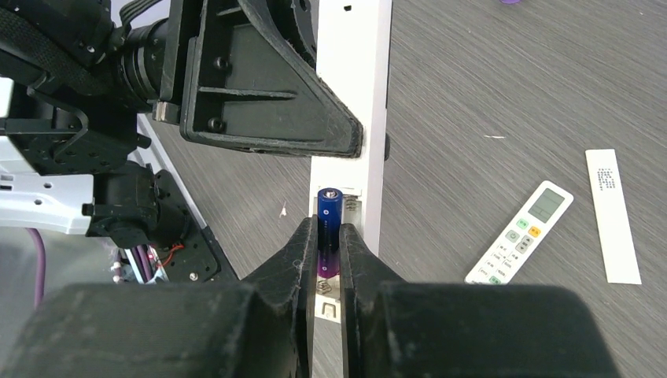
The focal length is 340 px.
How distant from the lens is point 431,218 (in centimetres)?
41.5

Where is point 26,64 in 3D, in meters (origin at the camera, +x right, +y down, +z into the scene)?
(-0.171, -0.069, 0.187)

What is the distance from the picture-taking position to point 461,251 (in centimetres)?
39.4

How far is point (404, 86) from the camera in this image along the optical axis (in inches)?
19.26

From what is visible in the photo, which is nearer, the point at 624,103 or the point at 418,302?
the point at 418,302

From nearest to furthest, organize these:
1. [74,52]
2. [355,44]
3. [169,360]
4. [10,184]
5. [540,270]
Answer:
[169,360]
[355,44]
[74,52]
[10,184]
[540,270]

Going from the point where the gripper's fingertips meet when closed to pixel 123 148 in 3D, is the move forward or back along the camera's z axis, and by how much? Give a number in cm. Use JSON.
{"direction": "forward", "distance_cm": 10.3}

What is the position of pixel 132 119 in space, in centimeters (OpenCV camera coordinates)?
(-15.4, -5.4, 25.5)

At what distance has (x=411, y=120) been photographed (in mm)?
467

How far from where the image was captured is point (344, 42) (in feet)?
0.492

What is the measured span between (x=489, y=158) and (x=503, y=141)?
30 millimetres

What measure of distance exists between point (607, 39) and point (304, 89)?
1.626 ft

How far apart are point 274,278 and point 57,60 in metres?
0.194

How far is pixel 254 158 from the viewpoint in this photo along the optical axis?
0.508m

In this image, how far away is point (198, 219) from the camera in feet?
1.624

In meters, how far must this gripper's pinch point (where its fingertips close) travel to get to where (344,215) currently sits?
0.009

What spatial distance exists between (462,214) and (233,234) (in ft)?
0.999

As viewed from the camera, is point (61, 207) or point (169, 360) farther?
point (61, 207)

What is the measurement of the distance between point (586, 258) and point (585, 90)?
0.700ft

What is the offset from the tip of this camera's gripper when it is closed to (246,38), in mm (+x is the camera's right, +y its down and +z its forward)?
(-40, -90, 15)

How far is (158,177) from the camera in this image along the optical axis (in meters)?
0.534

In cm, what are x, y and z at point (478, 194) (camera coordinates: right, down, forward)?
(17.4, 0.6, 41.2)

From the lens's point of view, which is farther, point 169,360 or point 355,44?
point 355,44

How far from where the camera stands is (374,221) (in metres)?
0.156

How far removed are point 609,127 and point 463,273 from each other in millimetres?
249

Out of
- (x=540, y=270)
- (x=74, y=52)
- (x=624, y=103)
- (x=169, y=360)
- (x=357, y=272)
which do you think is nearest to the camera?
(x=169, y=360)

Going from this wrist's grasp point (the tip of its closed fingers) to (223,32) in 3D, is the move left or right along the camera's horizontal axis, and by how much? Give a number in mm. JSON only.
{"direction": "left", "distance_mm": 52}
